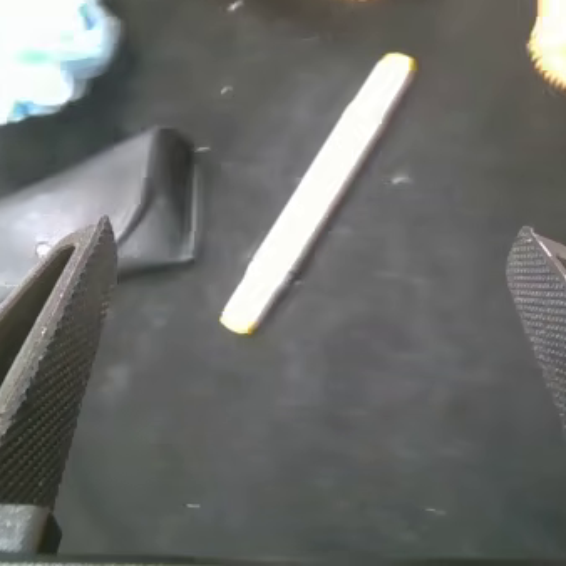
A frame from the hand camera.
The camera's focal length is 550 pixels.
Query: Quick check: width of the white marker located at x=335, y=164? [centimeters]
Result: 2.1 centimeters.
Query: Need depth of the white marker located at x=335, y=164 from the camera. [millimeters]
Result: 266 millimeters.
